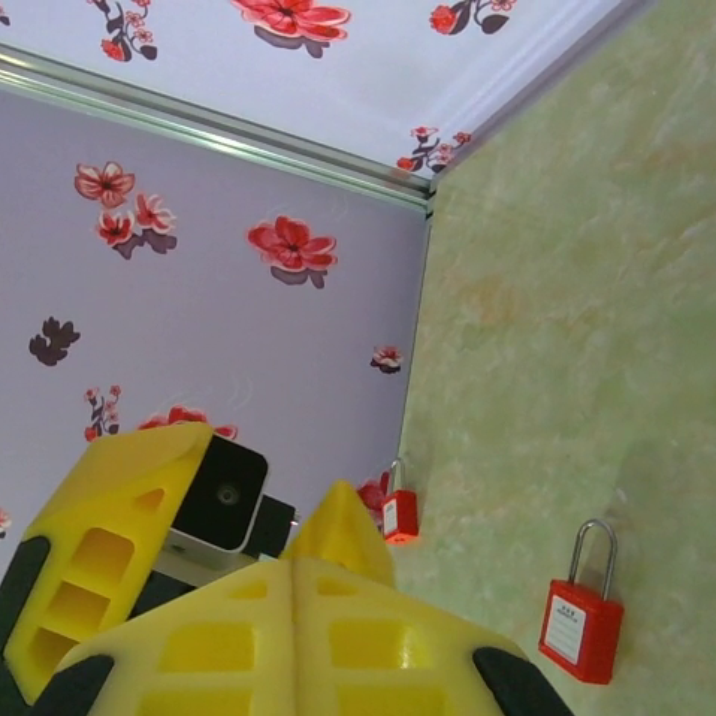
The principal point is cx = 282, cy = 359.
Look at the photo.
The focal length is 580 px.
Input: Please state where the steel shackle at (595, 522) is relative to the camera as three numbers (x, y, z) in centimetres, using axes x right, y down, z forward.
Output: (19.4, 10.1, 35.7)
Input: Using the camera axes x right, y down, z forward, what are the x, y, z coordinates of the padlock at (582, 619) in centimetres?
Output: (17.1, 14.8, 32.9)
